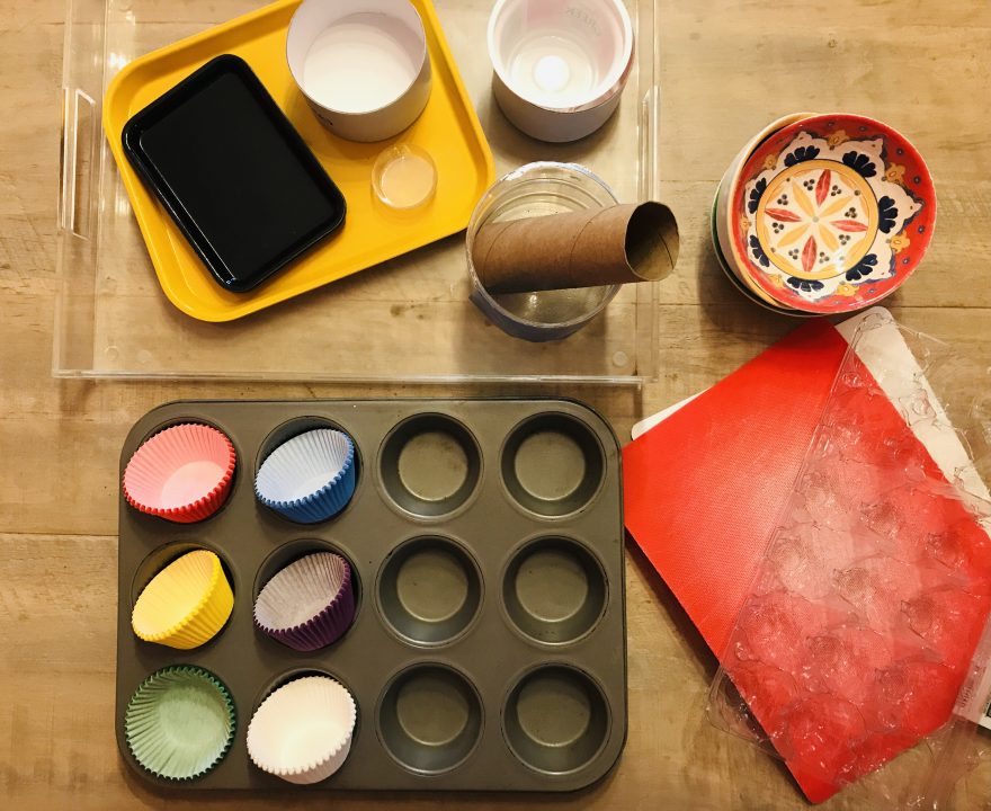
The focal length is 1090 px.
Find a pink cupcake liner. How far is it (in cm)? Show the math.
Pixel: (180, 473)
Edge pixels: (124, 497), (234, 452)
Size in the image = √((234 - 124)² + (497 - 452)²) = 119 px
Actual size ≈ 7.6 cm
Depth = focal length · actual size / size in the image = 1090 · 7.6 / 119 = 69.6 cm
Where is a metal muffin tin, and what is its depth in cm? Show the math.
Pixel: (427, 593)
Edge pixels: (121, 543), (625, 624)
Size in the image = √((625 - 121)² + (624 - 543)²) = 510 px
Actual size ≈ 32.6 cm
Depth = focal length · actual size / size in the image = 1090 · 32.6 / 510 = 69.7 cm
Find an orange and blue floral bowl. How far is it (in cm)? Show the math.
Pixel: (827, 214)
Edge pixels: (721, 250), (930, 176)
Size in the image = √((930 - 721)² + (250 - 176)²) = 222 px
Actual size ≈ 14.5 cm
Depth = focal length · actual size / size in the image = 1090 · 14.5 / 222 = 71.2 cm
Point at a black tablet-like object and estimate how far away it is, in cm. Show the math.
Pixel: (233, 174)
Edge pixels: (172, 88), (294, 257)
Size in the image = √((294 - 172)² + (257 - 88)²) = 208 px
Actual size ≈ 13.6 cm
Depth = focal length · actual size / size in the image = 1090 · 13.6 / 208 = 71.3 cm
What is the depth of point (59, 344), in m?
0.71
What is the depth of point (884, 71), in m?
0.73
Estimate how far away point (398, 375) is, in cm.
71.5
